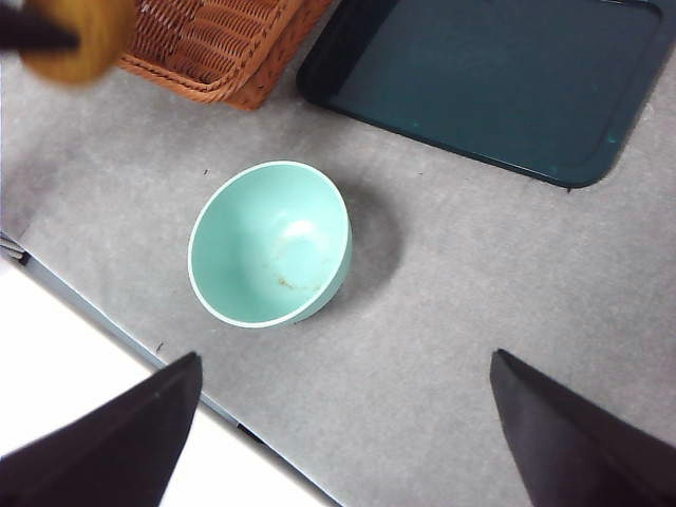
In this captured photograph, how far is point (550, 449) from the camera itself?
0.305ft

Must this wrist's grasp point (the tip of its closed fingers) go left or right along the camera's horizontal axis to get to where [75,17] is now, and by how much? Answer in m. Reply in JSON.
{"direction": "left", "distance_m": 0.130}

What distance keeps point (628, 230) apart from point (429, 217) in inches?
5.00

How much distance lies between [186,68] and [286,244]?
0.229 meters

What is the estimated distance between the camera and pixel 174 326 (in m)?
0.387

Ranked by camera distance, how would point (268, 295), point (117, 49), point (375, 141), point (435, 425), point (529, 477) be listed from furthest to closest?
point (375, 141)
point (268, 295)
point (435, 425)
point (117, 49)
point (529, 477)

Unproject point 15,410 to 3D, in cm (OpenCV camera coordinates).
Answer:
(-28.3, 13.5, 40.7)

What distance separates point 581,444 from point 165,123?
0.471 m

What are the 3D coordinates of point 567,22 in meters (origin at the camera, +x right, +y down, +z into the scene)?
(0.167, -0.174, 0.362)

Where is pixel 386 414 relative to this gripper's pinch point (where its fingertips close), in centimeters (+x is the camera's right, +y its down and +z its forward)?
(2.5, 7.7, 18.9)

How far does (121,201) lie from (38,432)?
210 mm

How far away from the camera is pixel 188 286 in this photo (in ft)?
1.299

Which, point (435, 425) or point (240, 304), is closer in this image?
point (435, 425)

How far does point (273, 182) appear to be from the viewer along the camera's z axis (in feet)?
1.166

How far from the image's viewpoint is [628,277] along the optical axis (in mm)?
294

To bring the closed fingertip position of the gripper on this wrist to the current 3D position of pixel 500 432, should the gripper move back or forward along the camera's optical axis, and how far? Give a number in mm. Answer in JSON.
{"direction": "forward", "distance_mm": 165}

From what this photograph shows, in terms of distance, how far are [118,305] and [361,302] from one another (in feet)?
0.714

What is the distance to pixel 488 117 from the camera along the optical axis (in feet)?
1.167

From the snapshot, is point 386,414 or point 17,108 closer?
point 386,414

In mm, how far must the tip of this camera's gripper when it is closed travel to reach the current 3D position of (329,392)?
217

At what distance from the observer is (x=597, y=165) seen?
316 millimetres

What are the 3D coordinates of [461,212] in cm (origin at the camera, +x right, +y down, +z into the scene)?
(8.2, -2.8, 34.2)

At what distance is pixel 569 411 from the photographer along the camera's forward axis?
0.089 metres

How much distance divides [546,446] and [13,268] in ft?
1.714

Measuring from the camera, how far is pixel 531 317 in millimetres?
304

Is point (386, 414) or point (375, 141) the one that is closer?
point (386, 414)

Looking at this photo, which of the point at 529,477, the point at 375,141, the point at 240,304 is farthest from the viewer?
the point at 375,141
